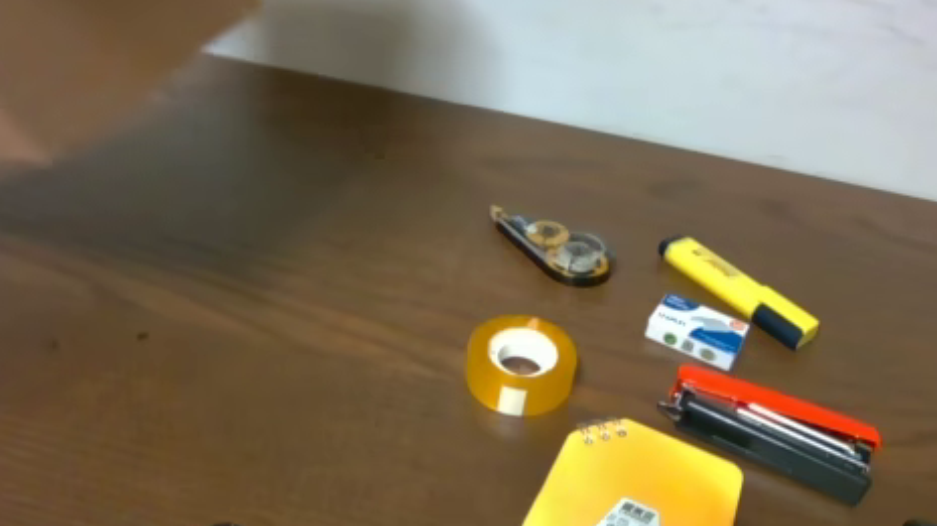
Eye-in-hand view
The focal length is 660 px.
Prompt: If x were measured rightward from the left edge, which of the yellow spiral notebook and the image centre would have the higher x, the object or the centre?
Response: The object

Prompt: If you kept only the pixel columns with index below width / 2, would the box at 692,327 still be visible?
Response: No

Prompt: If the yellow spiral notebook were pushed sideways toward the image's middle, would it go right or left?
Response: Left

